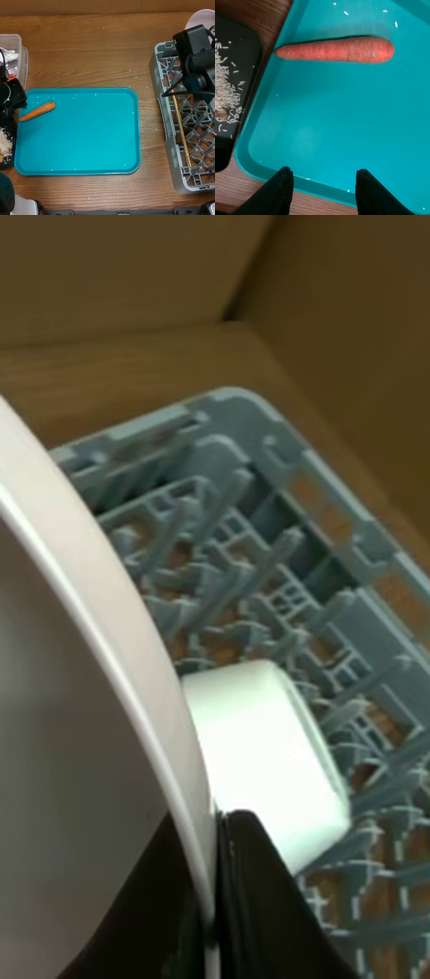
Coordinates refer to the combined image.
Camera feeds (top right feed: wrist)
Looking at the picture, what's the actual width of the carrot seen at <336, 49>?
2.2 centimeters
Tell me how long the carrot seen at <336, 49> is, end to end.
12.6 centimeters
